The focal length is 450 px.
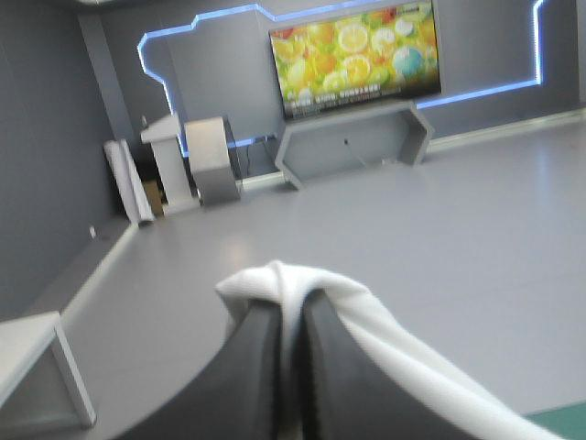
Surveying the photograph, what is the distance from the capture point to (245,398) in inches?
2.68

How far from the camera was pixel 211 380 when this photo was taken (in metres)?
0.076

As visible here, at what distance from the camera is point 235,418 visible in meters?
0.063

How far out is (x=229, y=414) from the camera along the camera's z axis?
0.209 ft

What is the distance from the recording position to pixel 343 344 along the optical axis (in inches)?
3.43

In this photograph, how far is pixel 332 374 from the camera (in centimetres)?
7.6

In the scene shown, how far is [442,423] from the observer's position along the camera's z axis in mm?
61

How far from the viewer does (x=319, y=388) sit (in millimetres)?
72

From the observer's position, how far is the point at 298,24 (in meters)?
3.346
